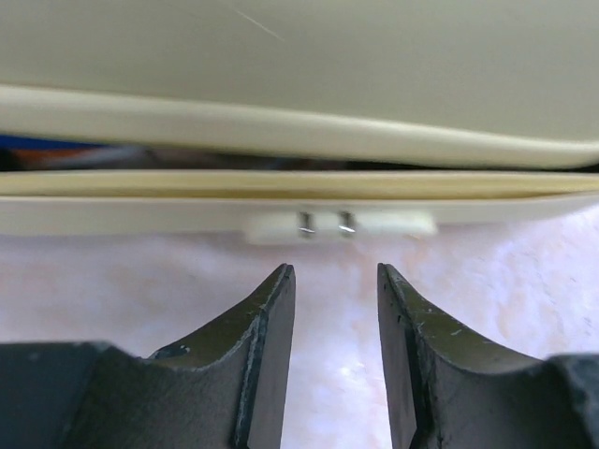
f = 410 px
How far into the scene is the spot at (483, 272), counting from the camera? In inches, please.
9.9 inches
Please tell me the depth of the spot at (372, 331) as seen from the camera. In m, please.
0.236 meters
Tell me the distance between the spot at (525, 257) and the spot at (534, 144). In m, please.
0.120 meters
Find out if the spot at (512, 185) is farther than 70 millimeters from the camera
Yes
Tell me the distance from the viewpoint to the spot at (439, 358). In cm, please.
6.7 centimeters
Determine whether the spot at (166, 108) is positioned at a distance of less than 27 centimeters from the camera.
Yes
